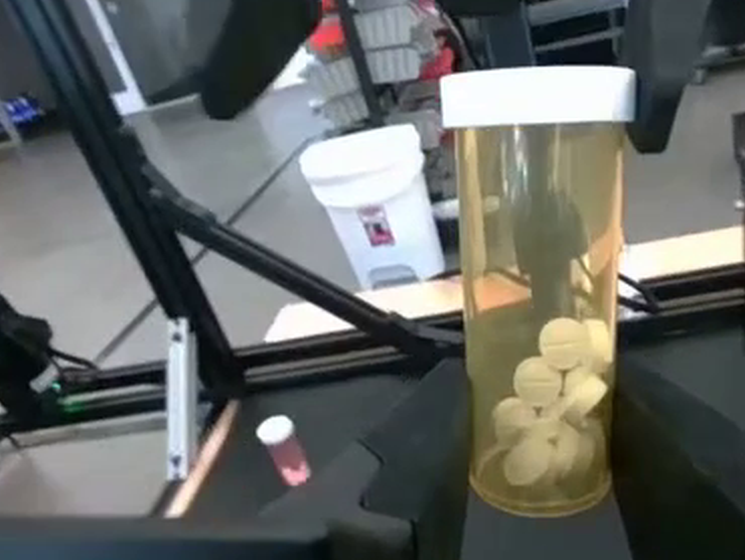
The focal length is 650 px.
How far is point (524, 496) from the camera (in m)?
0.097
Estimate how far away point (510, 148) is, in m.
0.084
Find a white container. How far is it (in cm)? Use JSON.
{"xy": [361, 168], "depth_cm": 235.2}
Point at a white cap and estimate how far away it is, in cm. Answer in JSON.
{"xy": [532, 95], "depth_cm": 8.1}
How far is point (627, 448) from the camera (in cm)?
8.9
